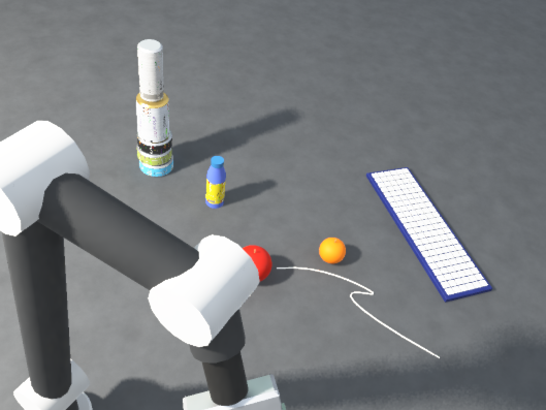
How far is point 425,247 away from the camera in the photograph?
1.404 m

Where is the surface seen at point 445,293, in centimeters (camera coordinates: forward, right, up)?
(131.1, 39.6, -20.4)

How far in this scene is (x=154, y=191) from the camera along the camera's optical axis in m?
1.451

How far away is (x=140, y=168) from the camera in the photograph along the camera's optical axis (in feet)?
4.894

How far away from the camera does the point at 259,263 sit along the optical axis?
1.238 meters

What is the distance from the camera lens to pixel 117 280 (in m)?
1.252

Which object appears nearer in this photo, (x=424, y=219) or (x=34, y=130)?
(x=34, y=130)

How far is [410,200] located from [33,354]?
102.1 cm

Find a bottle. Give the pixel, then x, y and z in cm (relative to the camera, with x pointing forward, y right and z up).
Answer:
[216,183], at (137.5, -13.3, 5.1)

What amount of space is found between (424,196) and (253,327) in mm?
622

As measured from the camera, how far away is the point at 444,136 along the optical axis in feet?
5.779

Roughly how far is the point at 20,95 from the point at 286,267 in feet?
3.029

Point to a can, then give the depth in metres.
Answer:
(151,70), 1.287 metres

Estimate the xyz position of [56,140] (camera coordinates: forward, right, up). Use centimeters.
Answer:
(54.8, -20.1, 5.9)

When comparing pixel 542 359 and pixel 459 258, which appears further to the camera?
pixel 459 258

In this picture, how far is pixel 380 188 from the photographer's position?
153.9cm

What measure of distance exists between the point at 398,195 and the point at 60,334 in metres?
0.998

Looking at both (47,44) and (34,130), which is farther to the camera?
(47,44)

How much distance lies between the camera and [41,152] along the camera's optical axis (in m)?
0.536
